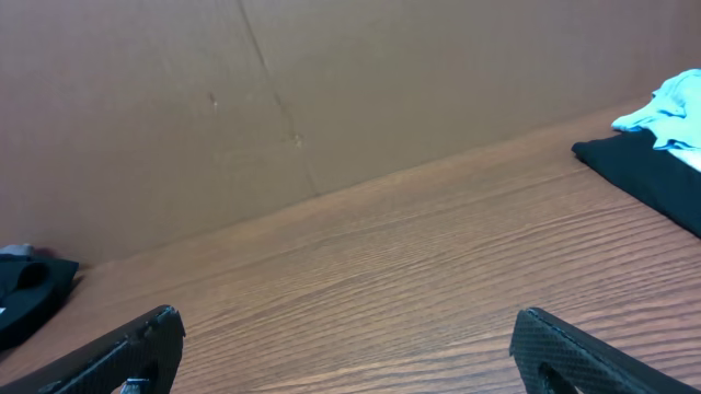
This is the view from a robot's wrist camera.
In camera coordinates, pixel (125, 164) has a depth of 62.0cm.
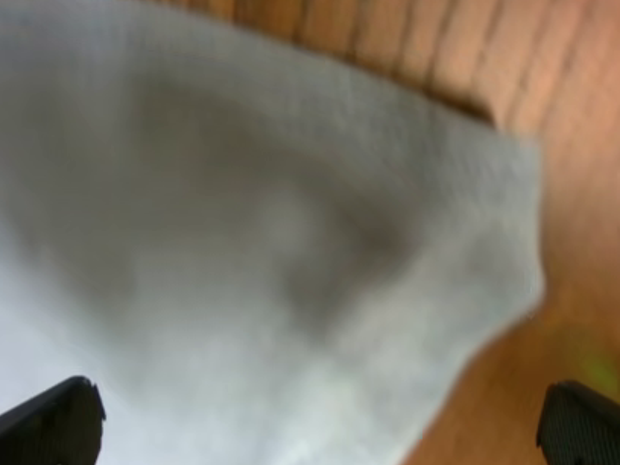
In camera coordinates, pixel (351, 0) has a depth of 9.9cm.
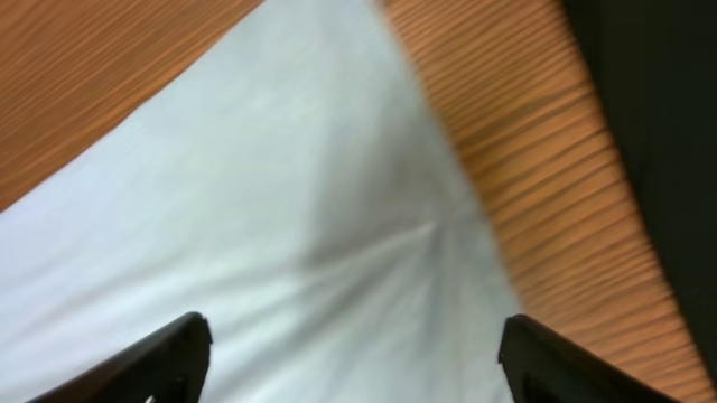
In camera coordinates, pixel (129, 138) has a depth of 21.2cm.
